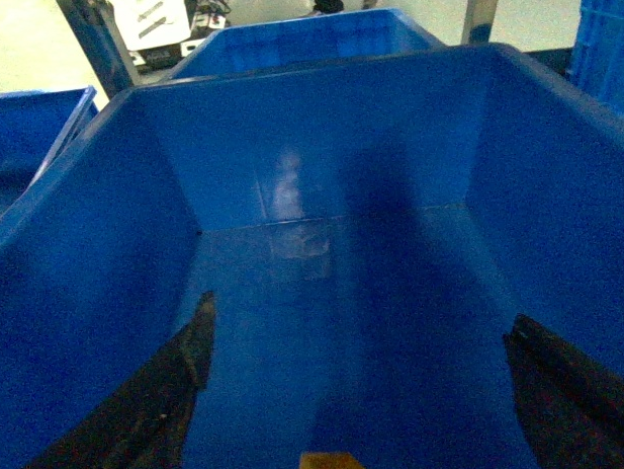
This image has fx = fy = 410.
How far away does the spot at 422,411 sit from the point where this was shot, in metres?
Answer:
~0.291 m.
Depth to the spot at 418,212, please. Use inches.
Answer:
~17.7 in.
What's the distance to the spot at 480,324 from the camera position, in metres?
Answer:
~0.337 m.
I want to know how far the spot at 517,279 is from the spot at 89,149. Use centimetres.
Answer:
~35.5 cm.
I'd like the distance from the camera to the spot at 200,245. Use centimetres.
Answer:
~45.7 cm.
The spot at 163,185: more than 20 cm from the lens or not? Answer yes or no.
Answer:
Yes.
